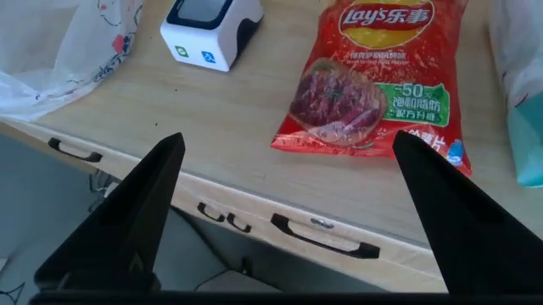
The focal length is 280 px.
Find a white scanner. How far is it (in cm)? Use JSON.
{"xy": [212, 30], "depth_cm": 33.2}
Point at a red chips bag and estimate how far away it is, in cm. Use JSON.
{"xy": [372, 76], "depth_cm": 24.9}
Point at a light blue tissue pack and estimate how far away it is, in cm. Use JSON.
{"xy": [522, 93], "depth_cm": 23.5}
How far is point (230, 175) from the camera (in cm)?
32.0
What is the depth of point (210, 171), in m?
0.327
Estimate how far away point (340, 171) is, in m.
0.294
